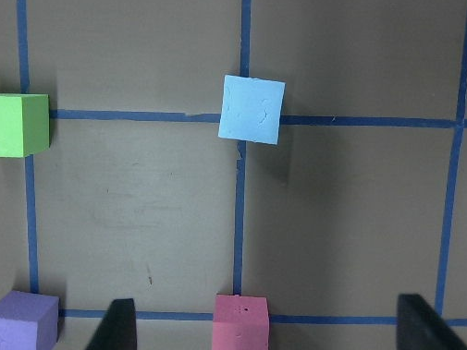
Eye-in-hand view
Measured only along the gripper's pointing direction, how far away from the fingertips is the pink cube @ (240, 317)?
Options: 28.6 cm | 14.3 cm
28.6 cm

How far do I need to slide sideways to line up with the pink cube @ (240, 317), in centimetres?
Left 0.3 cm.

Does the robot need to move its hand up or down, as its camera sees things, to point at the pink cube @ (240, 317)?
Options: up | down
down

